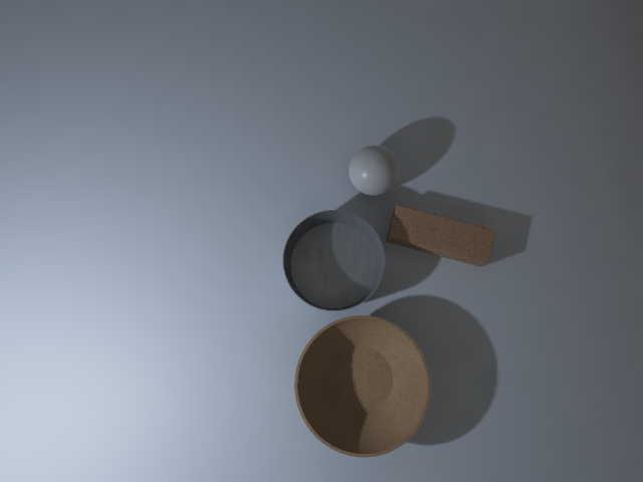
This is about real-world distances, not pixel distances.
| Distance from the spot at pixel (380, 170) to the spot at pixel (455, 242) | 13.7 centimetres |
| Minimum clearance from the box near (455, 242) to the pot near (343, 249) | 1.5 centimetres |
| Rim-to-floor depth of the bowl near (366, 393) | 5.2 centimetres |
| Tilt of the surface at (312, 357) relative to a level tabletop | 57 deg |
